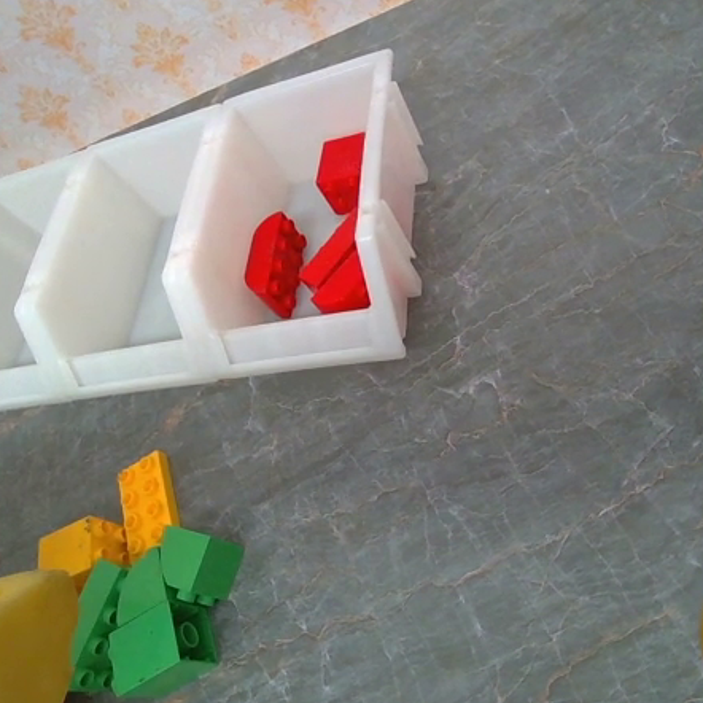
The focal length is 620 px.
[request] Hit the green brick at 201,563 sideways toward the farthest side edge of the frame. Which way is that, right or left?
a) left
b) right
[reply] b
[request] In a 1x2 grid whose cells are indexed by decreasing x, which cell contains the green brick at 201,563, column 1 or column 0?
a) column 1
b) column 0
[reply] a
